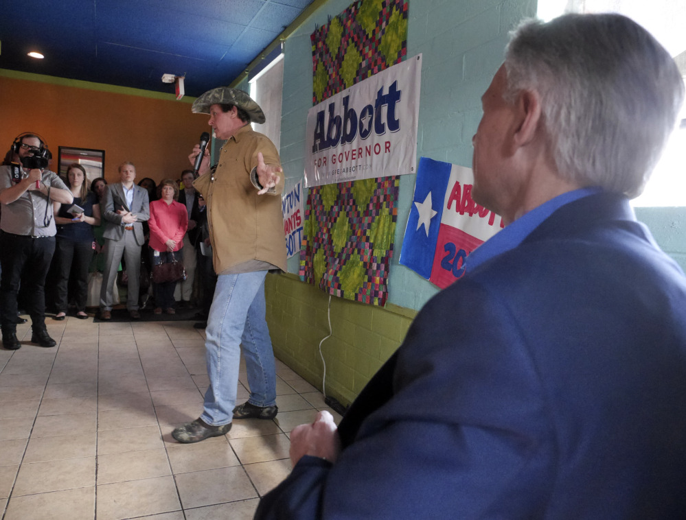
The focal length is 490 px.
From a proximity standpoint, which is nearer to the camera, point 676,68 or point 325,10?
point 676,68

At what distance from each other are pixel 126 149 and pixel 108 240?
1.88 meters

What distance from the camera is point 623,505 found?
494 millimetres

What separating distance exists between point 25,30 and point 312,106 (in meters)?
3.18

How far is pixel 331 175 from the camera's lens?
3246mm

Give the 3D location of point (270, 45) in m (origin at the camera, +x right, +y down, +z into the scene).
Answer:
(-0.69, -2.03, 4.67)

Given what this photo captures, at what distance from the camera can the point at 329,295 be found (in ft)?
10.7

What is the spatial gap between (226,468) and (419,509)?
199 cm

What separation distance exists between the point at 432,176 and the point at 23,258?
10.8ft

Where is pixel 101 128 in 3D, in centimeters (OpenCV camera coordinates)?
(-320, -175, 656)

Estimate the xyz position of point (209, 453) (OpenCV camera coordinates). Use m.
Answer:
(-0.65, 0.94, 2.38)

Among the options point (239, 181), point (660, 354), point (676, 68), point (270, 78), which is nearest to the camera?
point (660, 354)

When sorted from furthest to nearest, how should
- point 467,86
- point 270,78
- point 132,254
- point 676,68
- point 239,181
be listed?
point 132,254 > point 270,78 > point 239,181 > point 467,86 > point 676,68

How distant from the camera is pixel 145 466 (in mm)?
2229

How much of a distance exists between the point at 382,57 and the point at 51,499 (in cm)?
259

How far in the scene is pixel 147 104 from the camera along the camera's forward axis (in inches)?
267

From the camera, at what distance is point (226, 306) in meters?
2.46

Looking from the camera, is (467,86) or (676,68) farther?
(467,86)

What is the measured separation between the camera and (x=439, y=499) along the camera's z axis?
1.57ft

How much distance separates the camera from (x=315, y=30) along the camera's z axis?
11.6 feet

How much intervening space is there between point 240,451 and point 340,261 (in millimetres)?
1235

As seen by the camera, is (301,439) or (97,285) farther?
(97,285)

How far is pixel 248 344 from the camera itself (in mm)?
2693
